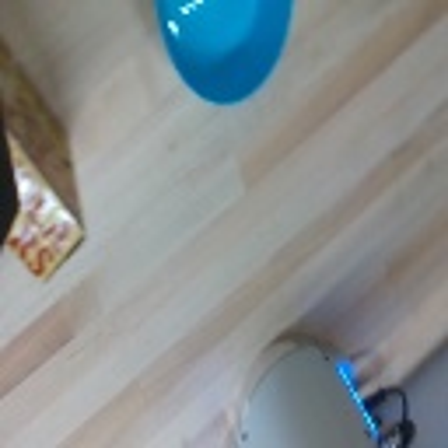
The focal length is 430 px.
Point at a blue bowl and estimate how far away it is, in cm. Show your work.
Location: (229, 40)
Edge pixels: (169, 52), (281, 52)
Size in the image = 281 - 169 = 112 px
True size: about 9.6 cm
Depth = focal length * true size / size in the image = 430 * 9.6 / 112 = 36.9 cm
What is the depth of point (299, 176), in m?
0.453
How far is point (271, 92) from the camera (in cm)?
41.2
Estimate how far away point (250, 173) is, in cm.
43.1
